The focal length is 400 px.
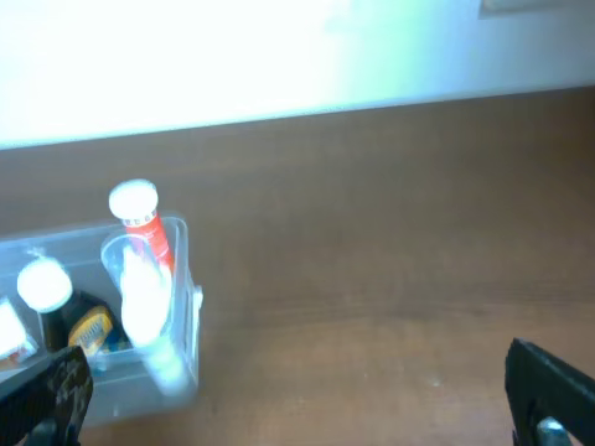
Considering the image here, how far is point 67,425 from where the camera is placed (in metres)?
0.08

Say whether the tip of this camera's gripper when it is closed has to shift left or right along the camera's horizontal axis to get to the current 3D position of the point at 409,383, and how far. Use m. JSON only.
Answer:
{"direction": "right", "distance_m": 0.093}

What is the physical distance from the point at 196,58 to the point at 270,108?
0.14 metres

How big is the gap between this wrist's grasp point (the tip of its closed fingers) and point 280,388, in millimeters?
252

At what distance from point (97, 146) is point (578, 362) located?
68.3 cm

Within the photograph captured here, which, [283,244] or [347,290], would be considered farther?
[283,244]

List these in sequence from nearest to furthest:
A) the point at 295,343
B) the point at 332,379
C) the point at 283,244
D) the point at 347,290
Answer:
the point at 332,379 < the point at 295,343 < the point at 347,290 < the point at 283,244

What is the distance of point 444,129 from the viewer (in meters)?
0.61

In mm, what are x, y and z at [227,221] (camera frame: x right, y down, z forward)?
(-85, -2, 487)

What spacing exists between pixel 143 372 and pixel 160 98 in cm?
49.3

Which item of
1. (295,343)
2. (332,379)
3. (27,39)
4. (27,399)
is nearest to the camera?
(27,399)

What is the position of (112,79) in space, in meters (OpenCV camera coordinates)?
(-0.287, -0.222, 0.608)

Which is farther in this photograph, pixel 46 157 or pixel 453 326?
pixel 46 157

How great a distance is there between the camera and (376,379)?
1.075 feet

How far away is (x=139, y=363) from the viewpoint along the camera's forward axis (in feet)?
0.84

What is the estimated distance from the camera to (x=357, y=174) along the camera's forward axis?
54.3 centimetres

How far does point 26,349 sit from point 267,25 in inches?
19.91

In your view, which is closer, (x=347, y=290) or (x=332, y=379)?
(x=332, y=379)

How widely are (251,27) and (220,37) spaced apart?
48mm

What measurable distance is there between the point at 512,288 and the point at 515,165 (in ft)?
0.71

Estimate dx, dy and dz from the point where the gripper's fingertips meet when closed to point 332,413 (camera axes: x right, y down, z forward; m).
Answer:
(0.031, 0.112, 0.215)

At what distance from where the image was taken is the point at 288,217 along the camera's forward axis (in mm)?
484

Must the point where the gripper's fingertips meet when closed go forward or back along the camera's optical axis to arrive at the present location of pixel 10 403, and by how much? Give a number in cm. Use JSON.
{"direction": "back", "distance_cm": 2.7}

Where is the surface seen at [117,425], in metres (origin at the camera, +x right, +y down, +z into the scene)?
(-0.142, 0.160, 0.310)

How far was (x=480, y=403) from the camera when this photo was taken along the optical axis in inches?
12.19

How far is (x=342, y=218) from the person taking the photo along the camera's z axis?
1.568ft

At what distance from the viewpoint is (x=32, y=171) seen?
604 mm
